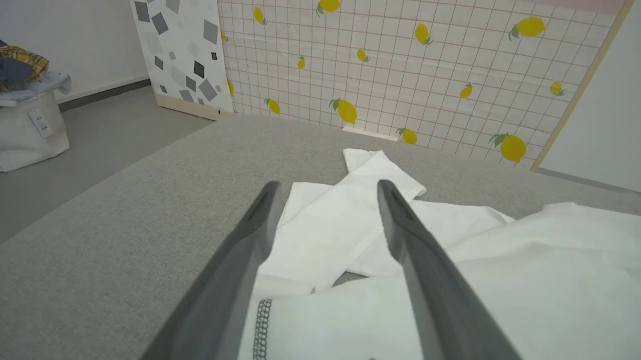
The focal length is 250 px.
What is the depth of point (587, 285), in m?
0.187
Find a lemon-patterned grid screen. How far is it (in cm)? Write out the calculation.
Pixel: (400, 75)
Edges: (223, 48), (576, 90)
Size in pixels = sqrt((576 - 223)**2 + (90 - 48)**2) = 355 px
Physical size ~ 120.7 cm
Depth = focal length * physical size / size in pixels = 250 * 120.7 / 355 = 85.0 cm
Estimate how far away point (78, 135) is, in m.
1.096
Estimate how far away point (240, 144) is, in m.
0.400
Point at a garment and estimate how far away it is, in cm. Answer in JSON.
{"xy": [501, 280], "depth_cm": 19.0}
